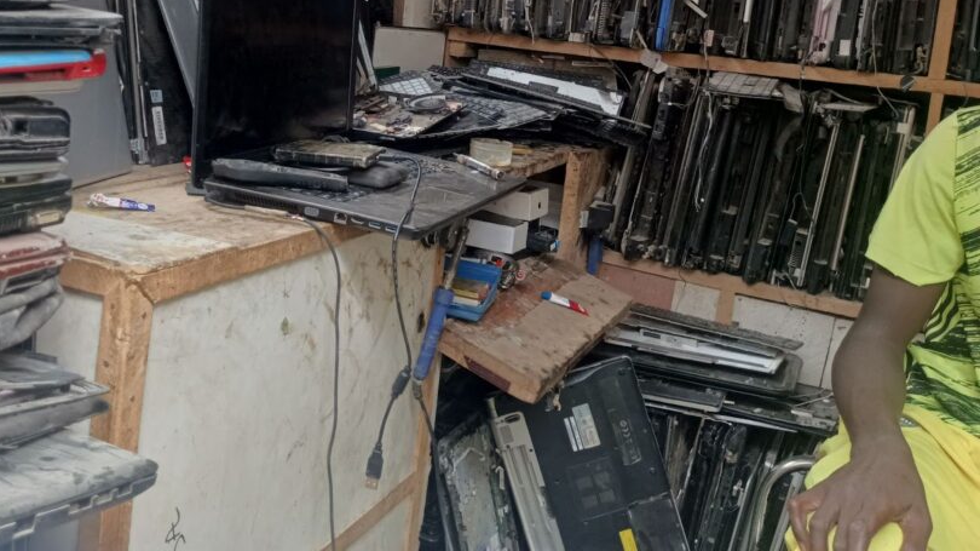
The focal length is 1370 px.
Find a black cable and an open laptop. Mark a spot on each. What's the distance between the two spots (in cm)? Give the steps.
Black cable: pixel (403, 328), depth ≈ 183.5 cm
Open laptop: pixel (301, 95), depth ≈ 190.3 cm
Offset in the image plane ≈ 34.1 cm
Depth offset = 190.3 - 183.5 = 6.8 cm
Total distance = √(offset in the image plane² + depth offset²) = √(34.1² + 6.8²) = 34.8 cm
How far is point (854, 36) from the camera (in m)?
2.48
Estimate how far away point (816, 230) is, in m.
2.53
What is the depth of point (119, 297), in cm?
139.7
